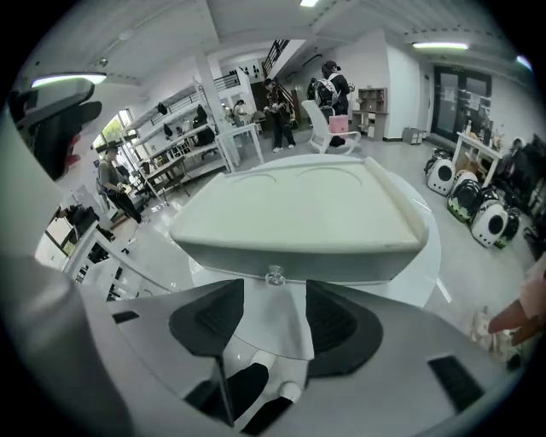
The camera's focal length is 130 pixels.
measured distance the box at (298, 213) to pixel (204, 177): 323.7cm
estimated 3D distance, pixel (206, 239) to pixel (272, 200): 7.2cm
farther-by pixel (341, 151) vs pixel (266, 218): 100.6cm
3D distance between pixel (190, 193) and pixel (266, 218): 276.3cm
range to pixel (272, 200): 12.5cm
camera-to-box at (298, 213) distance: 10.4cm
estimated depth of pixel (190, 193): 227.0cm
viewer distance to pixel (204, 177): 272.8cm
